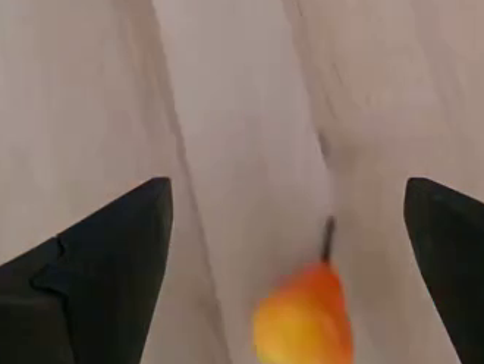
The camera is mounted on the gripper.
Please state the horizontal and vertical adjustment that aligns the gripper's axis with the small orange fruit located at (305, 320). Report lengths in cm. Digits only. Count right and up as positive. [0.6, -4.1]
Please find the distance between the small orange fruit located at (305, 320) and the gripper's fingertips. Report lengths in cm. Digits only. 4.2
